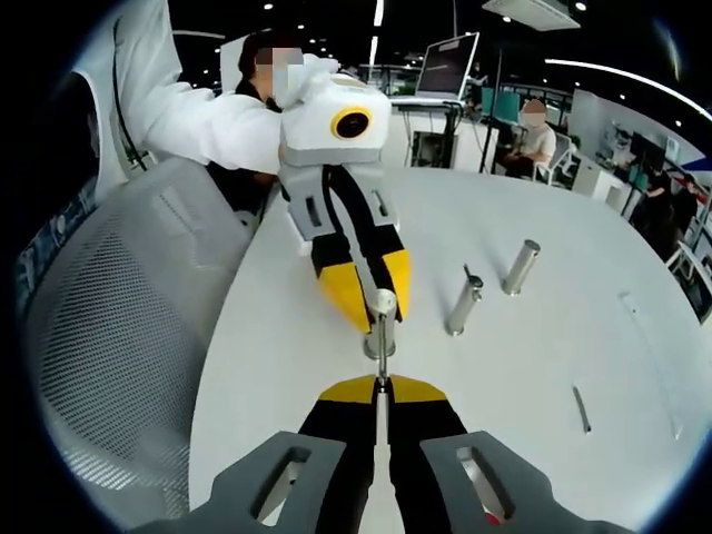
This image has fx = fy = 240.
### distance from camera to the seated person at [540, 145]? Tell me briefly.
Estimated at 146.1 cm.

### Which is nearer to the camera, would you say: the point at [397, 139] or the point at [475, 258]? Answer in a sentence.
The closer one is the point at [475, 258].

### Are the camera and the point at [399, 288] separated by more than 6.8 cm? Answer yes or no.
Yes

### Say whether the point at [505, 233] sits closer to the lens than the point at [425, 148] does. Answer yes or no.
Yes

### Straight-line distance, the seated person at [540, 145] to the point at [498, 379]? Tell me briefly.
Just about 226.7 cm.

